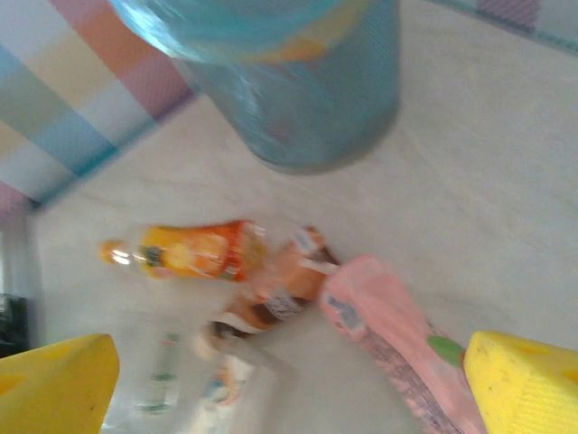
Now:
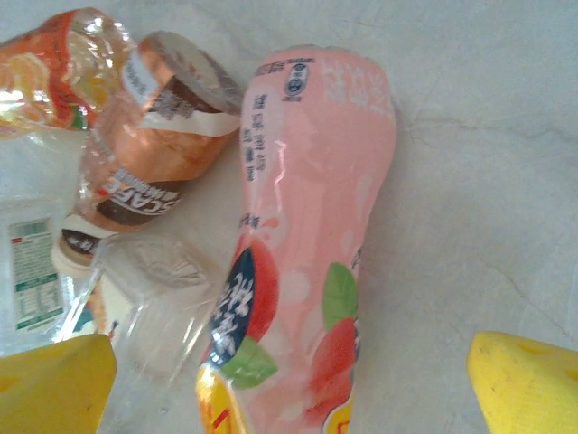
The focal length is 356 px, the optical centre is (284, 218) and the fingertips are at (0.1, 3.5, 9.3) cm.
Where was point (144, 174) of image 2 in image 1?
[292, 291]
